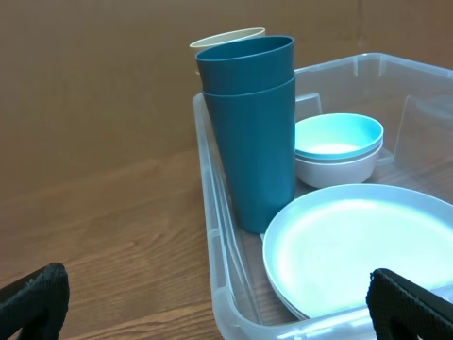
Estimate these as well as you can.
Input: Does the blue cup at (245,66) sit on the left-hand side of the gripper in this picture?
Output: nope
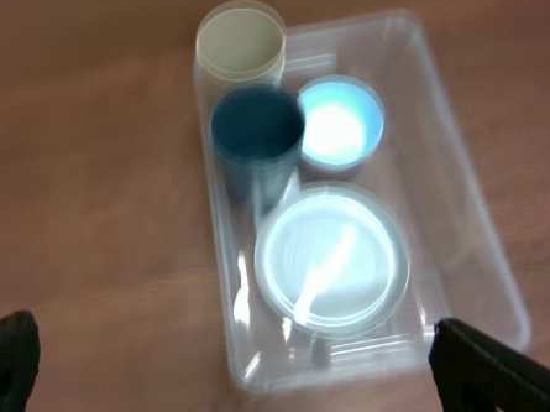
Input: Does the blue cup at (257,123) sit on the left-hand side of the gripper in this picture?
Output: nope
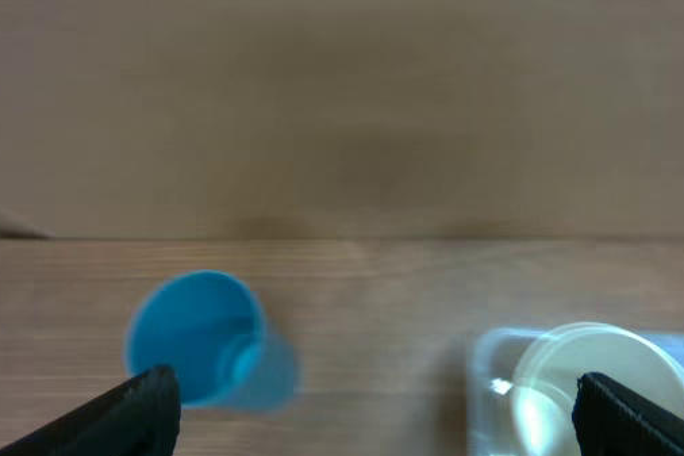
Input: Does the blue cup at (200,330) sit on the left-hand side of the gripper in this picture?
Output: yep
